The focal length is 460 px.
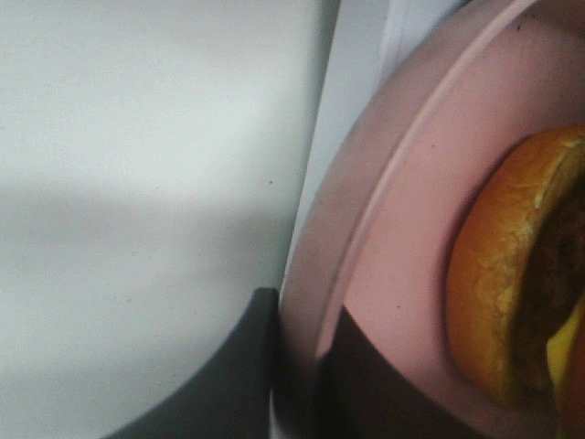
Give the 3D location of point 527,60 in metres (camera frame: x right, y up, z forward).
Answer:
(0.065, 0.039, 0.128)

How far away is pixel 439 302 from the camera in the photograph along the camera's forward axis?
143 millimetres

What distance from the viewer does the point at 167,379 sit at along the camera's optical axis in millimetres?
182

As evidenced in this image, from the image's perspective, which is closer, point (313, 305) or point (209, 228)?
point (313, 305)

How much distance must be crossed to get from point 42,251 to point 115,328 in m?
0.039

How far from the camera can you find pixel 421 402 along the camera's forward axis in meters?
0.071

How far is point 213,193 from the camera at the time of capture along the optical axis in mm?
179

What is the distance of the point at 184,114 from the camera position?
168mm

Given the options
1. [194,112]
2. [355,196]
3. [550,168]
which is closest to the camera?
[355,196]

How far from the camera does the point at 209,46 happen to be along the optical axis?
0.556 feet

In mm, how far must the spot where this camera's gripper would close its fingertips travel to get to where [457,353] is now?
58

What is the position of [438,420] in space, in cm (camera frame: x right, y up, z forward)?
(2.1, -3.1, 6.6)

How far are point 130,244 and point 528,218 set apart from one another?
129mm

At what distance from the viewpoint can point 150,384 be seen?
179mm

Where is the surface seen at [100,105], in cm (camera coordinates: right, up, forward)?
(-6.4, 3.2, 15.3)

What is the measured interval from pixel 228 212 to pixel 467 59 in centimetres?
12.2

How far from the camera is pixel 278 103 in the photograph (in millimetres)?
189

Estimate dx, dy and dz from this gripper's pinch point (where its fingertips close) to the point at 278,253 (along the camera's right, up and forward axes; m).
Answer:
(-0.007, 0.009, 0.080)

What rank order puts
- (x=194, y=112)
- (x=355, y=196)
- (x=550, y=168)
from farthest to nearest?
(x=194, y=112), (x=550, y=168), (x=355, y=196)

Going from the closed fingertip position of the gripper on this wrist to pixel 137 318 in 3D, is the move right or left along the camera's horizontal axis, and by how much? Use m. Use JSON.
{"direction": "left", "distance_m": 0.058}

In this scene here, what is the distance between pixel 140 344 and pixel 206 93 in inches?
3.84

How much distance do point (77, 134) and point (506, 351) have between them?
0.481ft

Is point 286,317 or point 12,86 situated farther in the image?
point 12,86

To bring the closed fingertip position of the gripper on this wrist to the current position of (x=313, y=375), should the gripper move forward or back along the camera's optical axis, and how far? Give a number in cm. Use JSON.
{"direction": "back", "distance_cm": 3.3}

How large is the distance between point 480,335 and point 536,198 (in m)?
0.041

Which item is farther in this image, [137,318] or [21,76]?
[137,318]

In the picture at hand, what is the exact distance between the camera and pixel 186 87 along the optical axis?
168 mm
